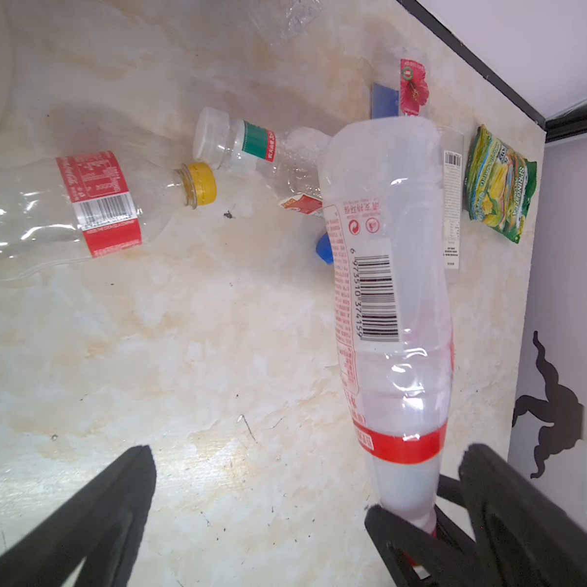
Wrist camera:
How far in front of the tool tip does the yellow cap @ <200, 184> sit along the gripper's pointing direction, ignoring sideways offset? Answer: About 18.8 cm.
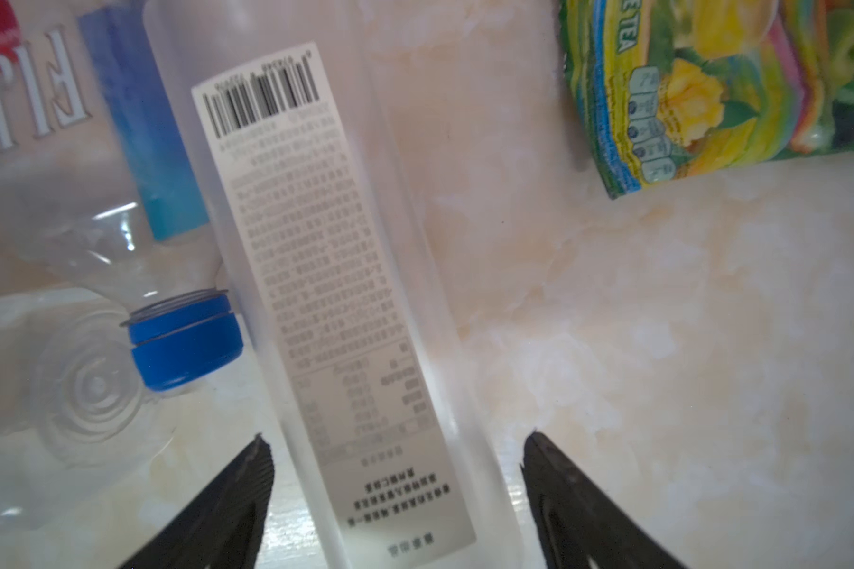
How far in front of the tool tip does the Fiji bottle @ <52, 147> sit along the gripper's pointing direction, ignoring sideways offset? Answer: About 2.8 cm.
